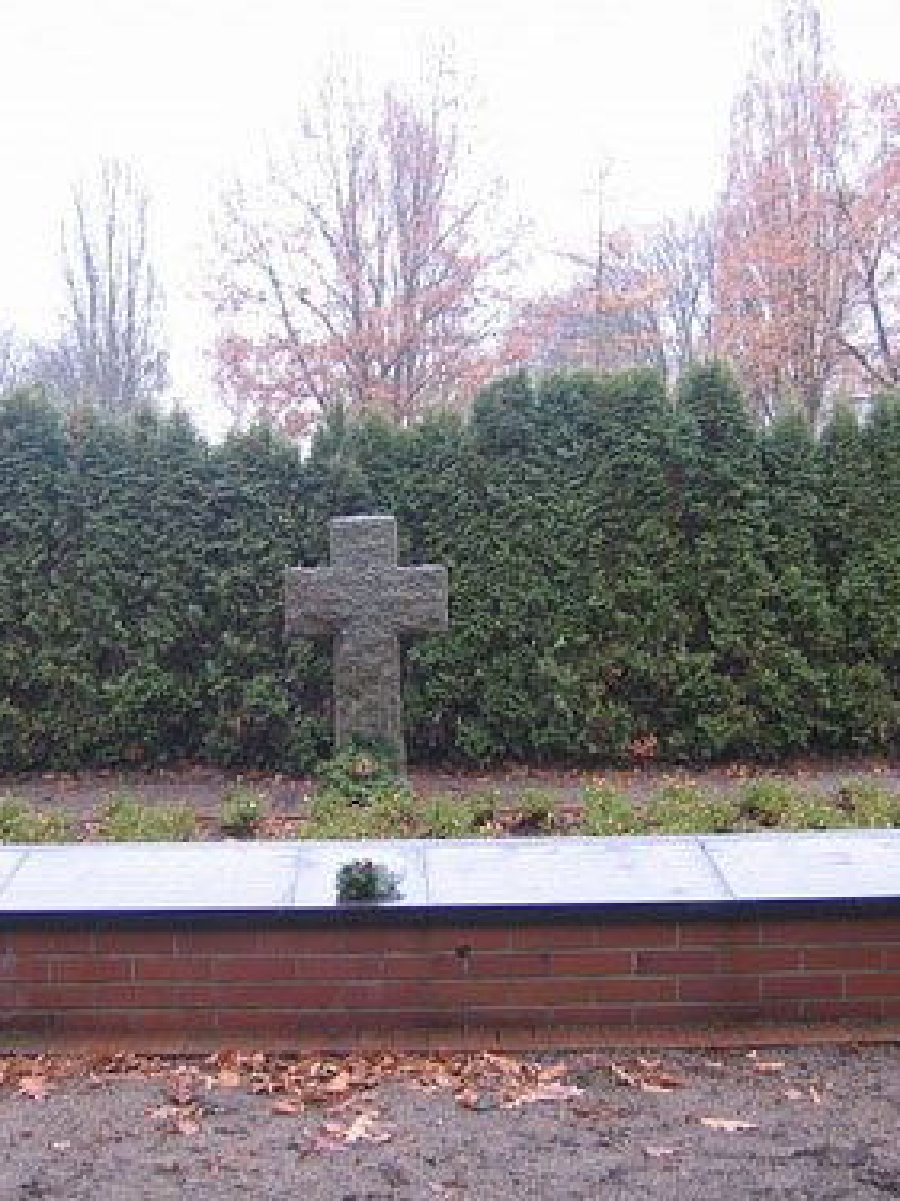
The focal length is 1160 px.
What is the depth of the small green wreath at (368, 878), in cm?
348.0
